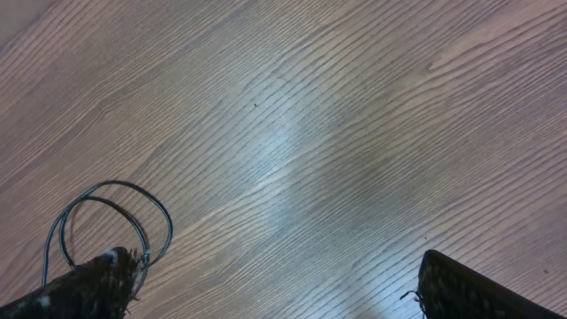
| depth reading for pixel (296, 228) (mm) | 396 |
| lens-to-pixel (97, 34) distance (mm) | 406 |
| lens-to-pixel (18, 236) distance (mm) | 436 |
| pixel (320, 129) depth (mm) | 385 |
